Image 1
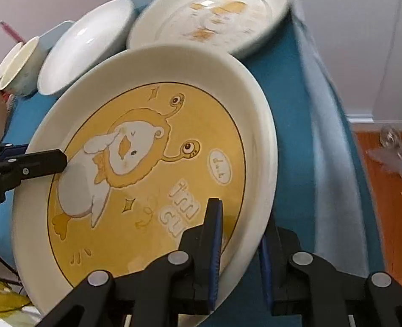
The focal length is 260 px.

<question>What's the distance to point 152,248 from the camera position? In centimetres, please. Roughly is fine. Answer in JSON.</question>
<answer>{"value_cm": 14}</answer>
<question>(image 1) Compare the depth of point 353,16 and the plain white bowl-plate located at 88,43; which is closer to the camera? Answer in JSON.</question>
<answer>{"value": "plain white bowl-plate located at 88,43"}</answer>
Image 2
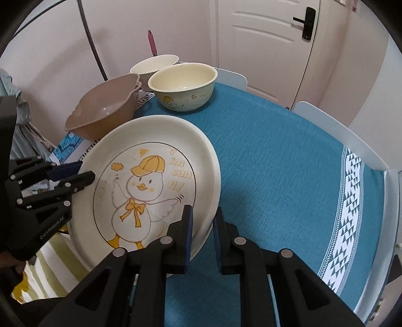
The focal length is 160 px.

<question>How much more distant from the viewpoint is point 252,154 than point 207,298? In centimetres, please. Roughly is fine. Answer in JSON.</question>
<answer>{"value_cm": 7}</answer>
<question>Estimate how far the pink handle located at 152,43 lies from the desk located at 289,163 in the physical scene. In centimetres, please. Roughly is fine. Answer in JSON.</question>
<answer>{"value_cm": 62}</answer>
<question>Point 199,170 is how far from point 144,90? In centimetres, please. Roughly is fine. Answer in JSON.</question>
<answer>{"value_cm": 26}</answer>
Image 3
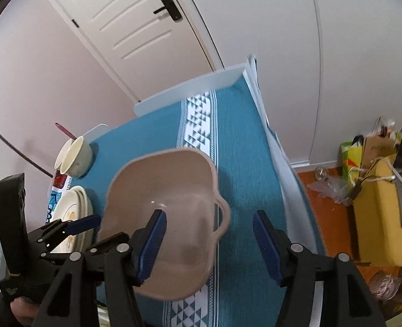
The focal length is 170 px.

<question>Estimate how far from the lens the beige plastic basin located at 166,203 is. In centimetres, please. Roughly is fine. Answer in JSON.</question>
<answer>{"value_cm": 21}</answer>
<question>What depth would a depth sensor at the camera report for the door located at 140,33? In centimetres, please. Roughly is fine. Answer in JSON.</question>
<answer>{"value_cm": 93}</answer>
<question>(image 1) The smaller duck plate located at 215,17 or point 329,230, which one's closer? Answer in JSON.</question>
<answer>{"value": "point 329,230"}</answer>
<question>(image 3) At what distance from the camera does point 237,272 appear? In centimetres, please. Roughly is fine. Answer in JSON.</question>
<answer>{"value_cm": 15}</answer>
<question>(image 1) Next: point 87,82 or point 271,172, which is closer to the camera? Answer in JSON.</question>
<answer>{"value": "point 271,172"}</answer>
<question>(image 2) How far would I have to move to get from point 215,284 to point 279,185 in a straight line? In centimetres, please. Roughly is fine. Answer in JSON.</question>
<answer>{"value_cm": 13}</answer>
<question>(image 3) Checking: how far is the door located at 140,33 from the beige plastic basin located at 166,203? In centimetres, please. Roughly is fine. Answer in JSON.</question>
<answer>{"value_cm": 128}</answer>
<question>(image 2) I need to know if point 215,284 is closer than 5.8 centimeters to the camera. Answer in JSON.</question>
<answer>{"value": false}</answer>
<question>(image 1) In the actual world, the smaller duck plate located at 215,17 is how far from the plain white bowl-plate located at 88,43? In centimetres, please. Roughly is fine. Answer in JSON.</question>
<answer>{"value_cm": 22}</answer>
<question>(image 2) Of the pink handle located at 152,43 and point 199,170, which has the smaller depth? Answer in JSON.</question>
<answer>{"value": "point 199,170"}</answer>
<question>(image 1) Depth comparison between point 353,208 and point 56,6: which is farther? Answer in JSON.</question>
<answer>{"value": "point 56,6"}</answer>
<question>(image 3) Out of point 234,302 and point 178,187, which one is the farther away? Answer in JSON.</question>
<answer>{"value": "point 178,187"}</answer>
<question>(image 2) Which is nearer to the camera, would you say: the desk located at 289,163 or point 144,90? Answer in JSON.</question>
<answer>{"value": "desk located at 289,163"}</answer>
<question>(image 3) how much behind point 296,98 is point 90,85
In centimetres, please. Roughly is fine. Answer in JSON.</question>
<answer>{"value_cm": 51}</answer>
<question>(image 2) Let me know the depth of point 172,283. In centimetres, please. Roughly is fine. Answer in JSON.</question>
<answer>{"value_cm": 13}</answer>
